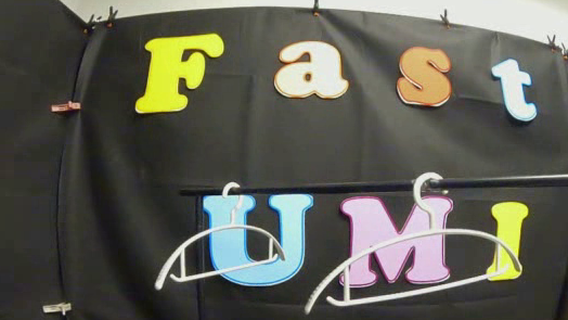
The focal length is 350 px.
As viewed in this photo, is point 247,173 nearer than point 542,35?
Yes

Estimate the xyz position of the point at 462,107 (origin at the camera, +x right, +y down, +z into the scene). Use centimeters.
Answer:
(60.3, -21.7, 106.5)

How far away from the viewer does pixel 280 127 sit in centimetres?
105.6

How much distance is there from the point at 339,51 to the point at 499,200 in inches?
30.71

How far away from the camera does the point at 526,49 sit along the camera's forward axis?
111.6 centimetres

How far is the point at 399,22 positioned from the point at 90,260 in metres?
1.41

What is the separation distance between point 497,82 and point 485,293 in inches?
33.66

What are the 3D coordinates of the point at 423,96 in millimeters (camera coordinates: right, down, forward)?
(459, -252, 1076)

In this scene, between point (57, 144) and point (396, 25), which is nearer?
point (57, 144)

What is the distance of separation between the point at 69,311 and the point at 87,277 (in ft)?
0.52

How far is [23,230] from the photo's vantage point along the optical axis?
0.77 meters

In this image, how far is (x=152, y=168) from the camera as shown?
40.32 inches

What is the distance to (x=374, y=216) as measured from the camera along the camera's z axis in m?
0.98

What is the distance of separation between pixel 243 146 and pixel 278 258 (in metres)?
0.39

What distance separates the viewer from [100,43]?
3.600 feet

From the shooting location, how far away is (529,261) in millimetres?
936

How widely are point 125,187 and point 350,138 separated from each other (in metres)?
0.72

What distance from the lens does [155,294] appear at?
0.96 meters

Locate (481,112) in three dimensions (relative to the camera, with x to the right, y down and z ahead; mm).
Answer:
(682, -207, 1060)

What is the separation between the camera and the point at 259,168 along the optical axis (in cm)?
103.2

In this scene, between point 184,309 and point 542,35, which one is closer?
point 184,309
